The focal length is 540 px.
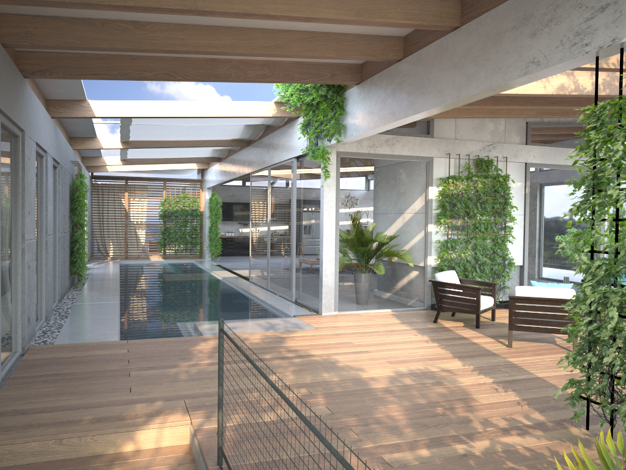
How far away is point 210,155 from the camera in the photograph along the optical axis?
1676 centimetres

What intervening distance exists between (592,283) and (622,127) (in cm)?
107

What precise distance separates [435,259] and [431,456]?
6.09 meters

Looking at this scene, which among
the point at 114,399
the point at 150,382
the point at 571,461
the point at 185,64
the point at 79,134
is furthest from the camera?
the point at 79,134

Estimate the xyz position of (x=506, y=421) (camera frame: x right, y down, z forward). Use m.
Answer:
(1.48, 1.43, 4.16)

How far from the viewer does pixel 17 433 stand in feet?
12.5

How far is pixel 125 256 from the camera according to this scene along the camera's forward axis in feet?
67.4

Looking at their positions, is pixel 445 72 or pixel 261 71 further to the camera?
pixel 261 71

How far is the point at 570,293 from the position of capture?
6355 mm

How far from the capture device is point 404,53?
20.7ft

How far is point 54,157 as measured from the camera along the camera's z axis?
869 cm

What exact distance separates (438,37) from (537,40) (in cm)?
155

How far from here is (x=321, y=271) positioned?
879 centimetres

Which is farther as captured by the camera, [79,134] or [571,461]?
[79,134]

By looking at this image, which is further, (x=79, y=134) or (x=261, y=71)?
(x=79, y=134)

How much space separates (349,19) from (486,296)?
5.03 m

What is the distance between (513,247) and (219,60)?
6341mm

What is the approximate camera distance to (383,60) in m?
6.34

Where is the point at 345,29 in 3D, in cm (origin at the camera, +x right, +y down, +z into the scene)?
(36, -225, 595)

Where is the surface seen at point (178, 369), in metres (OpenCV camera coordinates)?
(-1.36, 1.36, 5.48)

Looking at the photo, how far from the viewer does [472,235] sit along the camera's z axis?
31.4ft

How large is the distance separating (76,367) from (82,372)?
0.72 ft

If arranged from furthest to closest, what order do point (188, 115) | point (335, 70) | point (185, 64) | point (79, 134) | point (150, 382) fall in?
point (79, 134) > point (188, 115) > point (335, 70) > point (185, 64) > point (150, 382)
